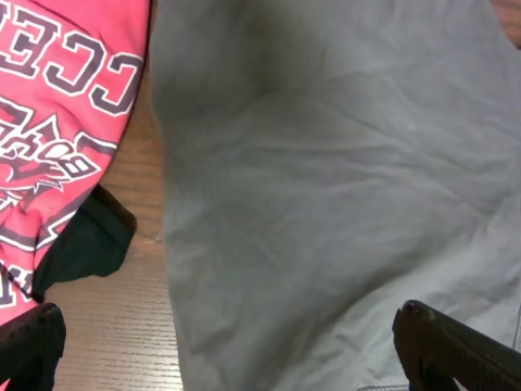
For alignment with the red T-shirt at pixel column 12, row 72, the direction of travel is left.
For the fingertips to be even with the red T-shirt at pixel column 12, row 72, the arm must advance 7.5 inches.
